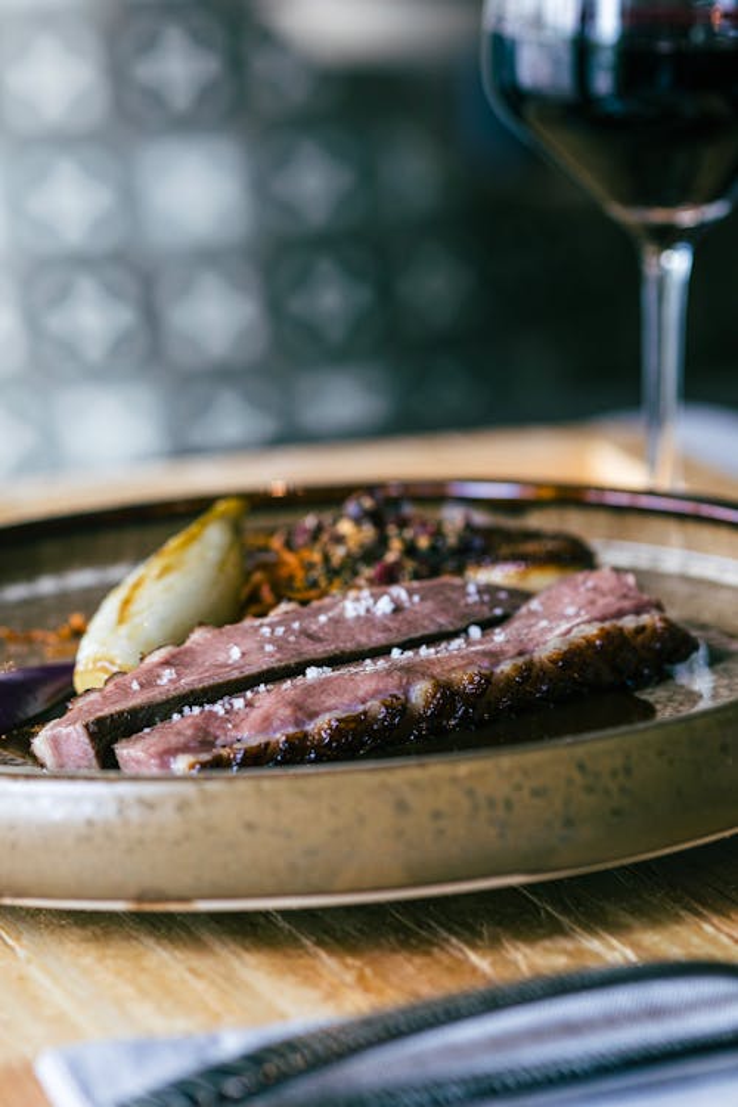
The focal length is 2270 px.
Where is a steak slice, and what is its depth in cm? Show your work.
Pixel: (430, 685)
Endpoints: (120, 765), (673, 623)
Span in the image = √((673 − 120)² + (765 − 623)²) = 571 px
True span ≈ 12.8 cm
Depth = focal length × true span ÷ span in the image = 2270 × 12.8 ÷ 571 = 50.9 cm
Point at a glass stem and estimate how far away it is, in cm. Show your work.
Pixel: (664, 354)
Endpoints: (661, 487), (670, 245)
Span in the image = √((670 − 661)² + (487 − 245)²) = 242 px
True span ≈ 7.9 cm
Depth = focal length × true span ÷ span in the image = 2270 × 7.9 ÷ 242 = 74.1 cm
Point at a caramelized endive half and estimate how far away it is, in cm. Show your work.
Pixel: (167, 595)
Endpoints: (74, 682), (245, 509)
Span in the image = √((245 − 74)² + (682 − 509)²) = 243 px
True span ≈ 6.4 cm
Depth = focal length × true span ÷ span in the image = 2270 × 6.4 ÷ 243 = 59.8 cm
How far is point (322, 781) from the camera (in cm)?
43.9
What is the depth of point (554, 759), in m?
0.446
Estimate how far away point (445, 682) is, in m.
0.503
